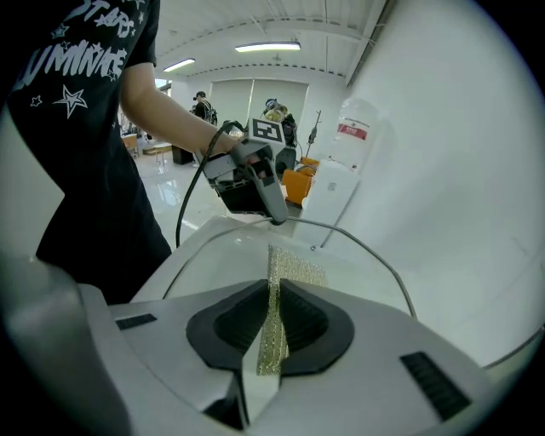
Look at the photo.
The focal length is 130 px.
<question>I'm checking: the lid at (358, 256) further than 40 cm from the camera?
A) Yes B) No</question>
<answer>A) Yes</answer>
<question>the depth at the point at (282, 196)?
A) 30 cm B) 42 cm C) 21 cm</question>
<answer>C) 21 cm</answer>
<question>Is the camera more than 40 cm away from the point at (384, 176)?
A) No B) Yes</question>
<answer>B) Yes</answer>
<question>Please report the distance between the lens and the point at (286, 174).
A) 163 cm B) 109 cm C) 242 cm D) 73 cm</question>
<answer>A) 163 cm</answer>
<question>I'd like the distance from the camera to the point at (277, 140).
A) 20 cm B) 5 cm C) 10 cm</question>
<answer>A) 20 cm</answer>
<question>What distance is the point at (327, 201) from the camera at?
A) 32 cm B) 55 cm C) 95 cm</question>
<answer>C) 95 cm</answer>
<question>Who's closer to the camera, the point at (188, 268) or the point at (286, 230)?
A) the point at (188, 268) B) the point at (286, 230)</question>
<answer>A) the point at (188, 268)</answer>
